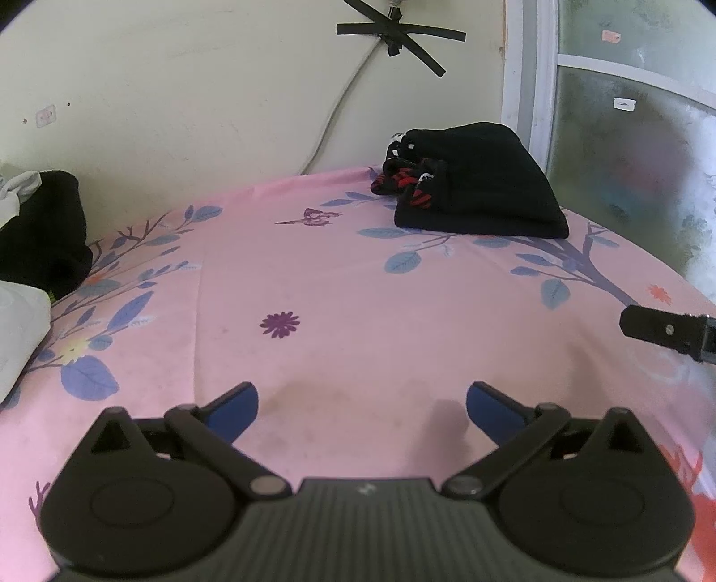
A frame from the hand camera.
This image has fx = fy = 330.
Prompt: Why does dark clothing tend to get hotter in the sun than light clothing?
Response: It absorbs more sunlight

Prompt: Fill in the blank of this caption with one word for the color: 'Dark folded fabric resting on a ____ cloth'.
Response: Pink

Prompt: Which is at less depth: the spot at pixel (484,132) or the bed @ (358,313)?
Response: bed @ (358,313)

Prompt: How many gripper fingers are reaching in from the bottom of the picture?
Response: Two

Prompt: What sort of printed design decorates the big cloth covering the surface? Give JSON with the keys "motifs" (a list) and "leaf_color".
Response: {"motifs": ["branches", "leaves", "flowers"], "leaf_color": "blue-grey"}

